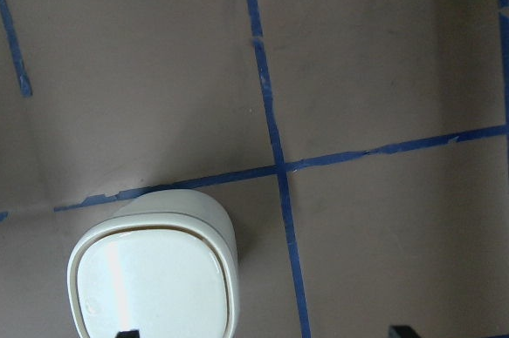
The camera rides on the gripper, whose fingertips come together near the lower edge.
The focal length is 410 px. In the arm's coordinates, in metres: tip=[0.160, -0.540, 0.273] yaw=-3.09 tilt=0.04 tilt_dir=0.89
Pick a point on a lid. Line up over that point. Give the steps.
Lid: pixel (154, 282)
Spot straight below the gripper: (251, 208)
Gap right in the picture ≈ -0.075 m
Gap up in the picture ≈ -0.030 m
Picture right, in the arm's axes = (cos(yaw), sin(yaw)) = (cos(-3.09), sin(-3.09)) = (-0.999, -0.052)
Picture up, in the arm's axes = (-sin(yaw), cos(yaw)) = (0.052, -0.999)
Move = gap right × picture right + gap up × picture up = -0.075 × (-0.999, -0.052) + (-0.030) × (0.052, -0.999) = (0.073, 0.034) m
Goal = tip + move = (0.160, -0.540) + (0.073, 0.034) = (0.233, -0.506) m
Distance to move = √(0.073² + 0.034²) = 0.081 m
Lined up before the move (within 0.02 m)? 0.081 ≥ 0.02, so no
